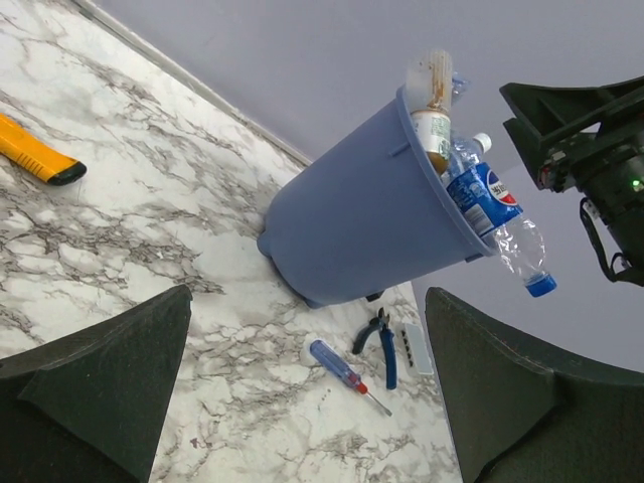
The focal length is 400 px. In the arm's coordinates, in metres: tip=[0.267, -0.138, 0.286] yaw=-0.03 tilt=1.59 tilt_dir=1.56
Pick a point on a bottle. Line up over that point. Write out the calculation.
Bottle: at (484, 200)
Where the gripper would land: (28, 438)
Offset right in the image ~ 0.226 m
Offset up in the image ~ 0.223 m
Image right, in the arm's axes = (cos(yaw), sin(yaw)) = (cos(-0.03), sin(-0.03)) = (1.000, -0.030)
Image up, in the arm's axes = (-sin(yaw), cos(yaw)) = (0.030, 1.000)
Move = offset right * image right + offset up * image up = 0.226 * (1.000, -0.030) + 0.223 * (0.030, 1.000) = (0.233, 0.216) m
New position = tip + move = (0.267, -0.138) + (0.233, 0.216) = (0.500, 0.078) m
Length of the move = sqrt(0.233**2 + 0.216**2) = 0.318 m
Lined up already (within 0.02 m)? 0.318 >= 0.02, so no
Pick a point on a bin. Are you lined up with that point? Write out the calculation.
Bin: at (365, 221)
Where the gripper would land: (28, 438)
Offset right in the image ~ 0.192 m
Offset up in the image ~ 0.249 m
Image right, in the arm's axes = (cos(yaw), sin(yaw)) = (cos(-0.03), sin(-0.03)) = (1.000, -0.030)
Image up, in the arm's axes = (-sin(yaw), cos(yaw)) = (0.030, 1.000)
Move = offset right * image right + offset up * image up = 0.192 * (1.000, -0.030) + 0.249 * (0.030, 1.000) = (0.199, 0.243) m
New position = tip + move = (0.267, -0.138) + (0.199, 0.243) = (0.466, 0.105) m
Length of the move = sqrt(0.199**2 + 0.243**2) = 0.314 m
Lined up (within 0.02 m)? 0.314 >= 0.02, so no
